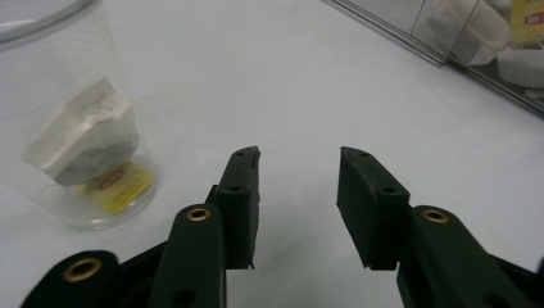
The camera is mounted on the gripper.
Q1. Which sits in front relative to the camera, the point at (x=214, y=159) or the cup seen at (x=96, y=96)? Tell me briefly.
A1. The cup seen at (x=96, y=96).

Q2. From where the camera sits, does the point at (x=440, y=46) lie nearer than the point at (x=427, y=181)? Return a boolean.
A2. false

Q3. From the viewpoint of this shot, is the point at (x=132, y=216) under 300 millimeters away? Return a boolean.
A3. true

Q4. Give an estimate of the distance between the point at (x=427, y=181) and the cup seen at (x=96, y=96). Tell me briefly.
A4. Looks like 168 millimeters.

